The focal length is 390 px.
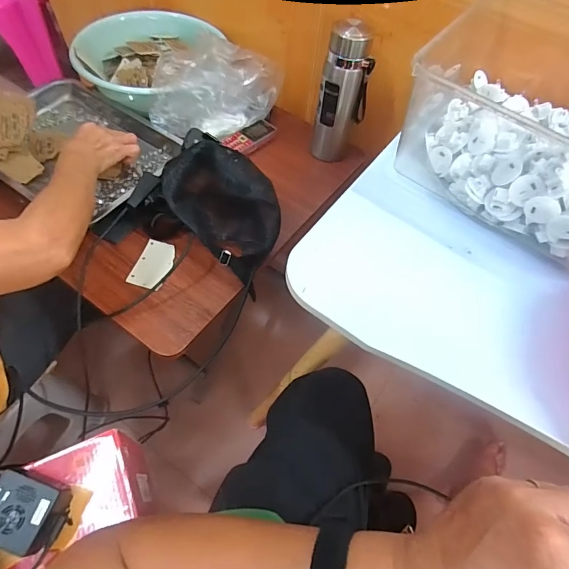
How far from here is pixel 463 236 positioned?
1.518ft

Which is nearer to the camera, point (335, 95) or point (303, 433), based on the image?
point (303, 433)

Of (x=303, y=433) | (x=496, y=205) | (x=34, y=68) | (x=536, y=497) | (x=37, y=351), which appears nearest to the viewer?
(x=536, y=497)

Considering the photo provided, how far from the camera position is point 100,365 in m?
1.072

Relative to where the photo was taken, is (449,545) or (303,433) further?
(303,433)

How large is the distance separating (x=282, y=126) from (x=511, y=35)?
415 millimetres

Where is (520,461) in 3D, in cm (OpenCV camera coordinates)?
(56.1, 42.2, 93.7)

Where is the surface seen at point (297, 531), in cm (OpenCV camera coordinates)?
(0.9, 15.7, 25.0)

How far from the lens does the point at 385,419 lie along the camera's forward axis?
3.441 ft

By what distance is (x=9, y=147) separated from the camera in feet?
2.202

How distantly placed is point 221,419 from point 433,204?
0.781 meters

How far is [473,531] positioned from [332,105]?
0.655 metres

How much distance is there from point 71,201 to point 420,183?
43.8 centimetres

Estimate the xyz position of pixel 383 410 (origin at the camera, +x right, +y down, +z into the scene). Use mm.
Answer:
(265, 337, 1053)

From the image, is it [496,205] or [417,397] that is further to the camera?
[417,397]

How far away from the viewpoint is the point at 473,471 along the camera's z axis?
98.0cm

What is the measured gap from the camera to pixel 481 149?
1.529 feet

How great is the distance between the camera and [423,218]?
1.565ft

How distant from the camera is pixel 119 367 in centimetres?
111.1

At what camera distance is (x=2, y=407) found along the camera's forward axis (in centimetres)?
63.4

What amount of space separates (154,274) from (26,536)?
13.95 inches

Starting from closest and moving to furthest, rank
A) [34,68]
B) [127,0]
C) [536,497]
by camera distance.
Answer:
[536,497] → [127,0] → [34,68]

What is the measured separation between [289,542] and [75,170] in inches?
19.85
